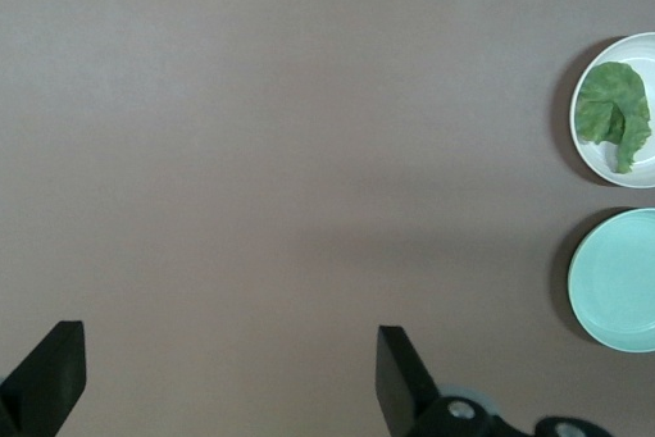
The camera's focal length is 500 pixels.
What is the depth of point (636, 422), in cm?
69.8
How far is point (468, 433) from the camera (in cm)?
9.7
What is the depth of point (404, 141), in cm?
65.5
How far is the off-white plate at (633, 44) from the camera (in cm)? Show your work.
Real size ≈ 18.5 cm
Edge pixels: (619, 41), (619, 185)
Size in the image = 185 − 41 = 144 px
Depth = focal length × real size / size in the image = 500 × 18.5 / 144 = 64.2 cm
